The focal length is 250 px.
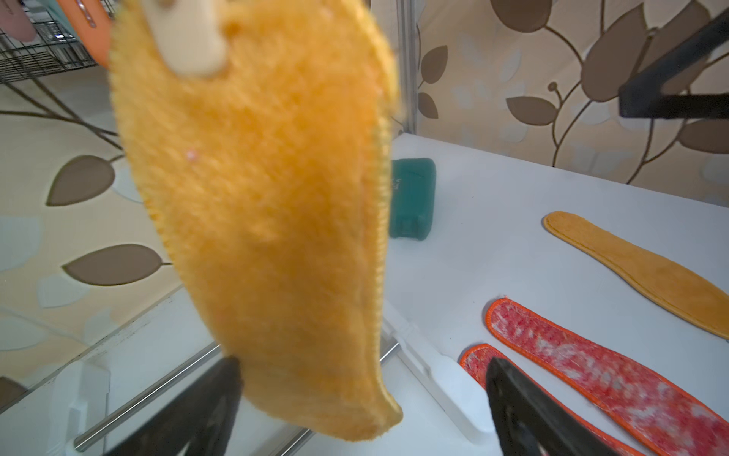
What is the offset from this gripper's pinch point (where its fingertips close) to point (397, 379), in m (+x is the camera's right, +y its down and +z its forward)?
(0.041, 0.122, 0.213)

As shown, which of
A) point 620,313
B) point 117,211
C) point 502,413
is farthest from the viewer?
point 117,211

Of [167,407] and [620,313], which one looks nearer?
[167,407]

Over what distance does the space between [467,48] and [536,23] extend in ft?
0.468

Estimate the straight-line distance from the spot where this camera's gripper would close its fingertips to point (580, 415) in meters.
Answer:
0.304

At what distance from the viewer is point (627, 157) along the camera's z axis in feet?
1.654

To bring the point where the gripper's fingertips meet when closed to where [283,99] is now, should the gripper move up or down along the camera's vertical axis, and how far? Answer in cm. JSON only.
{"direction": "up", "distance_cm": 7.8}

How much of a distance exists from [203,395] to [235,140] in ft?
0.229

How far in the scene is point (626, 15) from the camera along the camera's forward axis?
1.359 feet

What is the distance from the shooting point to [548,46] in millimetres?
500

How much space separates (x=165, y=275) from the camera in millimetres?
478

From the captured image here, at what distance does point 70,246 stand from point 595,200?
862mm

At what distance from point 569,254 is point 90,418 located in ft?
2.229

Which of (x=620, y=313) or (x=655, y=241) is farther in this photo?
(x=655, y=241)

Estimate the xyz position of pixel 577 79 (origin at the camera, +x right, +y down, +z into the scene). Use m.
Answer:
(0.419, -0.270, 0.496)

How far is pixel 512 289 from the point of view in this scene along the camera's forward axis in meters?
0.364

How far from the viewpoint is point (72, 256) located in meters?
0.383

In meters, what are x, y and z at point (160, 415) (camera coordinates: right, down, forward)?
(-0.053, 0.046, 0.066)

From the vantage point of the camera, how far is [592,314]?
0.323 m

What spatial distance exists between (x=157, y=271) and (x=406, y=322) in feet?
1.510

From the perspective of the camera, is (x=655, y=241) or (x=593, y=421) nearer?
(x=593, y=421)

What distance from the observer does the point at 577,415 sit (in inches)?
10.15

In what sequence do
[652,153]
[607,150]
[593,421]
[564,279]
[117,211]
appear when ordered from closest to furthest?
[593,421] < [564,279] < [117,211] < [652,153] < [607,150]

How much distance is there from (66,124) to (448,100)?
2.479 ft

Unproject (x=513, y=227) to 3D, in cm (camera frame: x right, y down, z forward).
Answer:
(26.3, 0.2, 44.4)

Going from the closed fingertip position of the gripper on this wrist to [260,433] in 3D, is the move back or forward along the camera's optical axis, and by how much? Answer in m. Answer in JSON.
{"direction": "forward", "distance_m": 0.195}

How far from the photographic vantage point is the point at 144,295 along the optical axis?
0.464m
